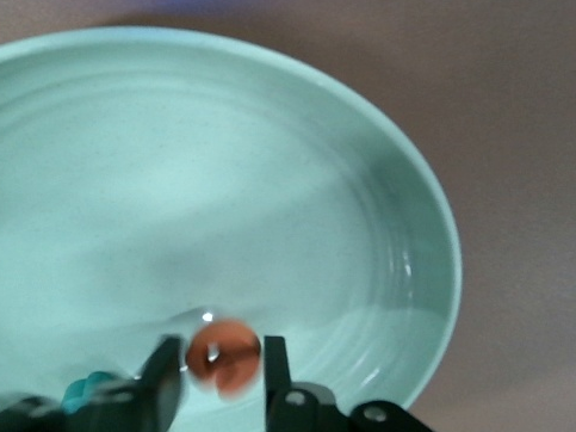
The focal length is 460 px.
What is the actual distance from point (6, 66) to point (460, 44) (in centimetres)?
12.4

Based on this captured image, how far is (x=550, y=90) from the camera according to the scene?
0.502ft

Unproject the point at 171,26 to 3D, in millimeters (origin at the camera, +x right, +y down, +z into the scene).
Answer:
(-31, -51, 120)

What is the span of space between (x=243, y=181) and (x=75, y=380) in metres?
0.105

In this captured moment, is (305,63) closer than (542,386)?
Yes

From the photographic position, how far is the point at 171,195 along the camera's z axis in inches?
5.57

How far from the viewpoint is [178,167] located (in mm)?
137

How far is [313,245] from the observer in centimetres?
16.2

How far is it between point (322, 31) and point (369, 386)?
0.136m

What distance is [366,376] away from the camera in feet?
0.621

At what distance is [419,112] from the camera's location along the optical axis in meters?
0.148

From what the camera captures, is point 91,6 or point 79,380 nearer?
point 91,6

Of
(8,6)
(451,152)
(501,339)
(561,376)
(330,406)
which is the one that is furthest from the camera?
(561,376)

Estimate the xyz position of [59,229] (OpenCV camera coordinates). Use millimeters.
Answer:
(-72, 4, 140)

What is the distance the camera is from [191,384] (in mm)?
188

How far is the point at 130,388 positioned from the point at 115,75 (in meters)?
0.082

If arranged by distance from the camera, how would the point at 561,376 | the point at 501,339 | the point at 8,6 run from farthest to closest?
the point at 561,376 → the point at 501,339 → the point at 8,6

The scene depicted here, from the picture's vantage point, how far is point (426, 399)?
0.228 metres

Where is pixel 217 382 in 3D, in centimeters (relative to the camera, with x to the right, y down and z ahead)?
(-2.3, 5.4, 15.1)

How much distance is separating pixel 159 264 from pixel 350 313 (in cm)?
7.4

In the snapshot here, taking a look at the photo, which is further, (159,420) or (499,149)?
(499,149)

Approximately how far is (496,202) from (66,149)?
0.484 ft

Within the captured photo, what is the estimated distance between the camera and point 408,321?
0.572 ft
